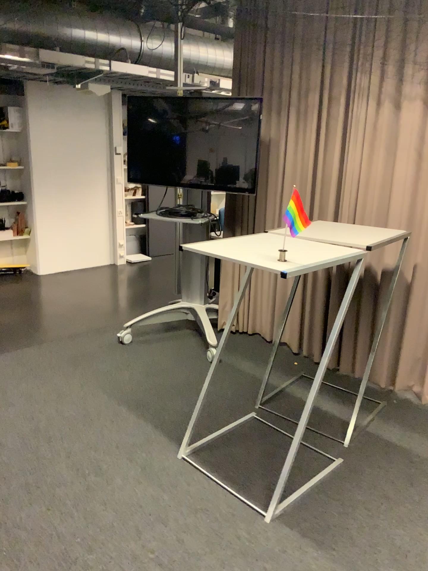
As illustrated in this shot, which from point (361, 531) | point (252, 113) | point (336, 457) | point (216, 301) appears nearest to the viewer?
point (361, 531)

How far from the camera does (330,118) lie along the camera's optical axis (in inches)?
124

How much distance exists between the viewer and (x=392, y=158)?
113 inches

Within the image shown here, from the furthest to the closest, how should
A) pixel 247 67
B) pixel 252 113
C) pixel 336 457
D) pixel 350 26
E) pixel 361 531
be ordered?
1. pixel 247 67
2. pixel 252 113
3. pixel 350 26
4. pixel 336 457
5. pixel 361 531

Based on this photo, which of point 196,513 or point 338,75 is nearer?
point 196,513

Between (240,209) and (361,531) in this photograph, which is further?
(240,209)

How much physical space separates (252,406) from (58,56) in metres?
3.12

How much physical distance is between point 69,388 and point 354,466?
1.78 m

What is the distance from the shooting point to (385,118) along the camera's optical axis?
286 centimetres

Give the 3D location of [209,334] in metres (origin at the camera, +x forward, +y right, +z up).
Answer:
(3.41, -0.03, -0.40)

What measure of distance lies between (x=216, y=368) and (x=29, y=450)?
1400mm

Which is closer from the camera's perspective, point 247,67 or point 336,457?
point 336,457

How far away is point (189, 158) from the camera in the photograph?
3.56m

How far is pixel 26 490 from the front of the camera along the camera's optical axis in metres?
2.12

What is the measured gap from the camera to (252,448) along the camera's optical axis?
2.50 meters

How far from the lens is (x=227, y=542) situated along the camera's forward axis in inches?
75.0

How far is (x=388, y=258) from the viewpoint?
114 inches

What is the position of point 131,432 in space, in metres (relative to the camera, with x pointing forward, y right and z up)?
(2.59, -0.45, -0.84)

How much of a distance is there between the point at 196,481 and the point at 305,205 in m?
2.05

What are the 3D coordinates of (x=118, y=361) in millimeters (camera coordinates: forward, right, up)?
(3447, -691, -597)

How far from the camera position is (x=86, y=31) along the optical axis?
4078mm

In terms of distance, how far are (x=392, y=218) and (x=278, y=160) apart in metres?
1.04

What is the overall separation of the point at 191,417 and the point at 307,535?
815mm
